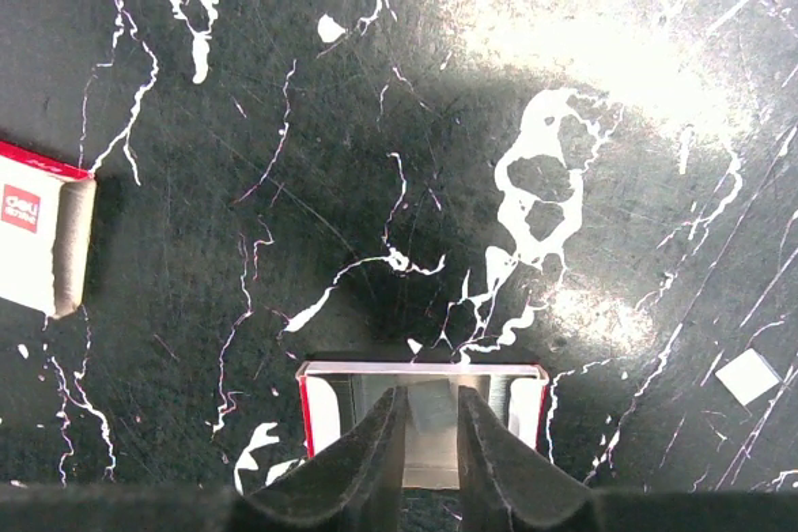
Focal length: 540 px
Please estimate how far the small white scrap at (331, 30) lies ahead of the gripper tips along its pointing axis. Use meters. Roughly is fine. 0.05 meters.
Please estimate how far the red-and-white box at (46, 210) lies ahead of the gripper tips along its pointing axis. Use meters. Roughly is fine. 0.03 meters.
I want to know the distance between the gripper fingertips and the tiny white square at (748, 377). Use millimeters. The fingertips are 93 millimeters from the tiny white square at (748, 377).
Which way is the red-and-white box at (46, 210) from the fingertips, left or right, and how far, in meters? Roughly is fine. Around 0.10 meters to the left.
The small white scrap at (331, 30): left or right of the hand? The answer is left.
